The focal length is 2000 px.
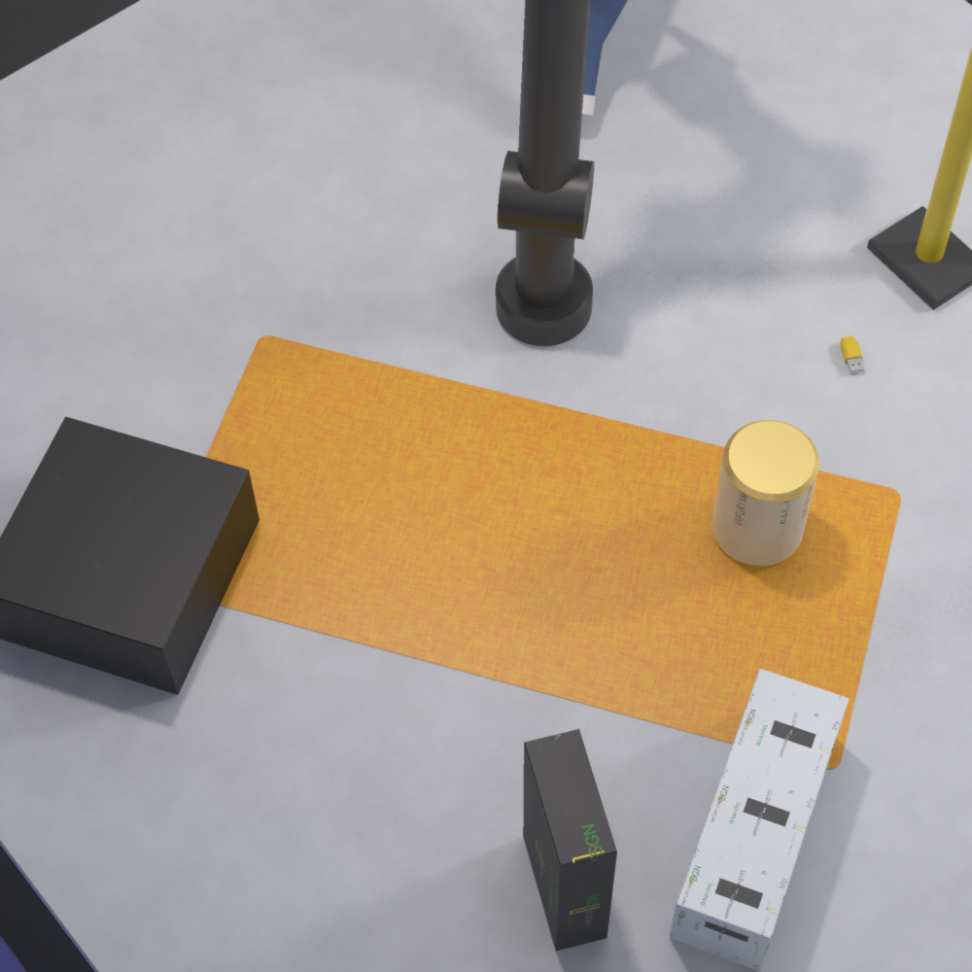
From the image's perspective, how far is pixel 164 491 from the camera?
1.566m

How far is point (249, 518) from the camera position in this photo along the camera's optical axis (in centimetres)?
161.4

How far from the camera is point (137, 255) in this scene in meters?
1.790

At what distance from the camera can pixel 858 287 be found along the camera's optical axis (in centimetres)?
176.1

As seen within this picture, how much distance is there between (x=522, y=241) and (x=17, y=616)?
1.657 ft

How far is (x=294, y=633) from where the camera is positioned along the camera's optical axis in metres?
1.590

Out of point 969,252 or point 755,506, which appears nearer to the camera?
point 755,506

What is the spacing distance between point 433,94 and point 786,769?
0.769 meters

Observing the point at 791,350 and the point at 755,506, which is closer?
the point at 755,506

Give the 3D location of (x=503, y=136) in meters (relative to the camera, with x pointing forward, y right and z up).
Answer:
(1.857, 0.017, 0.324)

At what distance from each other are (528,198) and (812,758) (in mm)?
492

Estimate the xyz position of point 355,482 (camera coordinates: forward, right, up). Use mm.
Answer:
(1662, -108, 3)

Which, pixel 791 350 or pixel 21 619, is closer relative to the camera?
pixel 21 619

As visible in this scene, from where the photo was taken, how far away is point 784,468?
1534 mm

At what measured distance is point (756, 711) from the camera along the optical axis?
4.822 ft

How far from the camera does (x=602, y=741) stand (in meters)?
1.538

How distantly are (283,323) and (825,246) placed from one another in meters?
0.486
